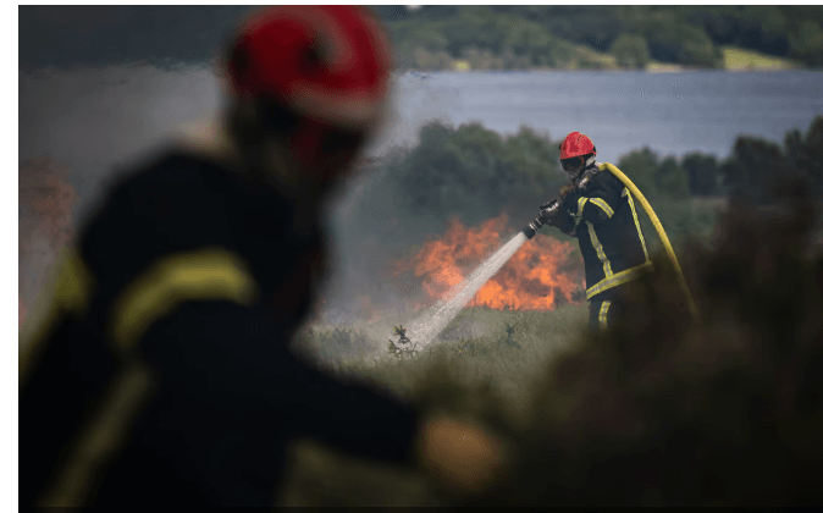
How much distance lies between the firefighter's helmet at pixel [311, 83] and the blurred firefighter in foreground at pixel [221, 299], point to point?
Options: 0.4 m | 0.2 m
0.4 m
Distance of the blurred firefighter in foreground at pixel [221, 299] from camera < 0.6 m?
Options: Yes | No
No
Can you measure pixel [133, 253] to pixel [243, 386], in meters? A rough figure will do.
0.3 m.
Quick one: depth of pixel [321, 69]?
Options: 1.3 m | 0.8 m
1.3 m
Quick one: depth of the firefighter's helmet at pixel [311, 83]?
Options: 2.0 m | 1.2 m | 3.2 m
1.2 m
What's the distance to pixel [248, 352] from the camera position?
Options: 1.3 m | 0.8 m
1.3 m
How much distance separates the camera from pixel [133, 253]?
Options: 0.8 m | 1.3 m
1.3 m
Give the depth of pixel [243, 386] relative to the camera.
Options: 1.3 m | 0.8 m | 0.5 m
1.3 m
